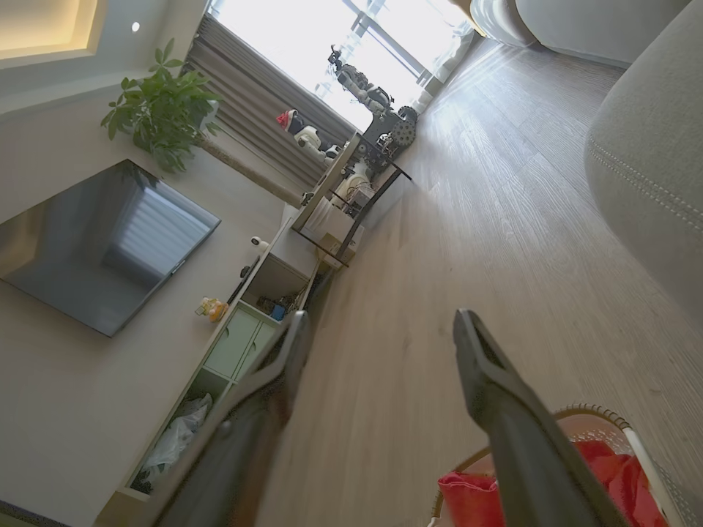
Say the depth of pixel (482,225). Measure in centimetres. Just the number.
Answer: 121.0
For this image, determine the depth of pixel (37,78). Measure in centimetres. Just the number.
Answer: 278.5
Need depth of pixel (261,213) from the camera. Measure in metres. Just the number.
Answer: 3.322
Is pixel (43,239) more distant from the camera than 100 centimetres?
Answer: yes
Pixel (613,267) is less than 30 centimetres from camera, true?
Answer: no
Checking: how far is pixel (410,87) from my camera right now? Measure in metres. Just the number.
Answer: 3.626
